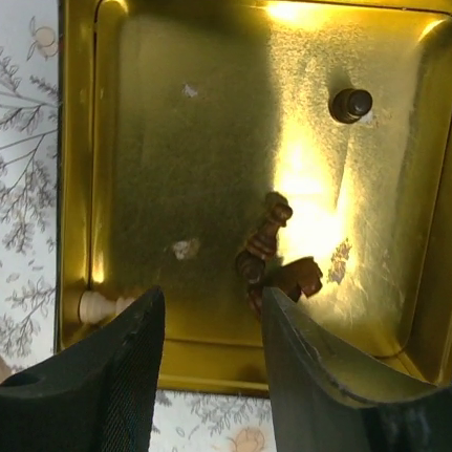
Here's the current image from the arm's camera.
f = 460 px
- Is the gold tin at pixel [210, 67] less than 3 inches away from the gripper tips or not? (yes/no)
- No
